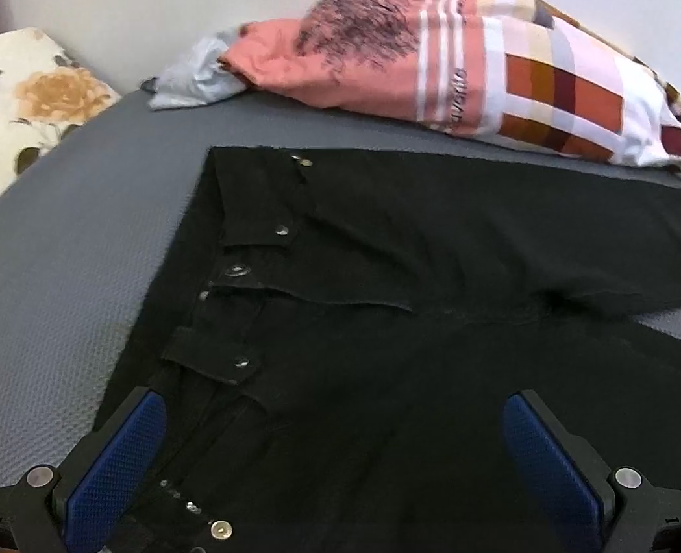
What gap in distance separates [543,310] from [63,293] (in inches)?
14.51

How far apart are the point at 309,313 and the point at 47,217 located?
32.3cm

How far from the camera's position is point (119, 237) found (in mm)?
317

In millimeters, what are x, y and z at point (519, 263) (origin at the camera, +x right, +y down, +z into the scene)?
(130, -9, 269)

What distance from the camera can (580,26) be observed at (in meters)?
0.43

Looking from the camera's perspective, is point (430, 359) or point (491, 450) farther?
point (430, 359)

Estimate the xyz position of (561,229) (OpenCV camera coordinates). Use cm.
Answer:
(19.6, -4.1, 31.1)

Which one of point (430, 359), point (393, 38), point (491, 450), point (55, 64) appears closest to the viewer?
point (491, 450)

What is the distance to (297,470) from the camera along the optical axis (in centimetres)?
18.1

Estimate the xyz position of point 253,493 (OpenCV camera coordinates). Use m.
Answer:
(-0.042, 0.108, 0.172)

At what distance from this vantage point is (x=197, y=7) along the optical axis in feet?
1.74

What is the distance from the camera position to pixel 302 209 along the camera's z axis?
30.9 centimetres

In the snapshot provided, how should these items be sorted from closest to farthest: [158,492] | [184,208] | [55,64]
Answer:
1. [158,492]
2. [184,208]
3. [55,64]

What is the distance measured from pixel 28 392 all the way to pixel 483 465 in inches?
11.55

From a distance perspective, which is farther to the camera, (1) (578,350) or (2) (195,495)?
(1) (578,350)

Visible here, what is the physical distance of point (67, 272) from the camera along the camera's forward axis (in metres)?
0.29

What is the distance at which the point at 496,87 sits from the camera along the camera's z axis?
37.9 centimetres

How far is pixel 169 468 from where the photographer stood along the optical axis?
177 millimetres

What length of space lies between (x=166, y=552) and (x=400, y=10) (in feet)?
1.94

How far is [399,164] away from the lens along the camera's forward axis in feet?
1.19

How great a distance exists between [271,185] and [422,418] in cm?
22.7

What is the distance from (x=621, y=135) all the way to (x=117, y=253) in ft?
1.87

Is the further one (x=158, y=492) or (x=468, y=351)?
(x=468, y=351)
